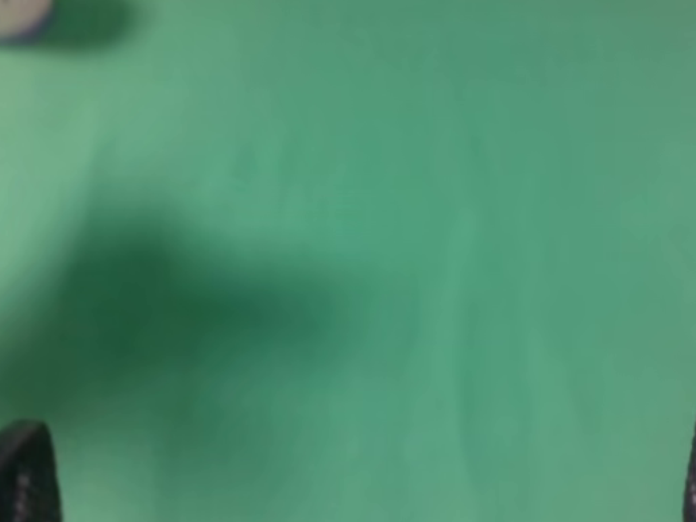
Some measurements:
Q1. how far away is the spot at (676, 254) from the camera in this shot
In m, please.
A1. I'd estimate 0.414 m.

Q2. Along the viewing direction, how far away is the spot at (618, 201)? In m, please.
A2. That's 0.435 m.

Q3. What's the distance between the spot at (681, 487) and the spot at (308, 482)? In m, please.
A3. I'd say 0.160 m.

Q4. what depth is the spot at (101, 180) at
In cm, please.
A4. Maybe 47.3 cm.

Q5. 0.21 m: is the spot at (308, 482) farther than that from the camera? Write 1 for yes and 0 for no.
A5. 1

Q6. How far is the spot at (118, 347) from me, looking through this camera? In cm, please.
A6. I'd say 41.0 cm.

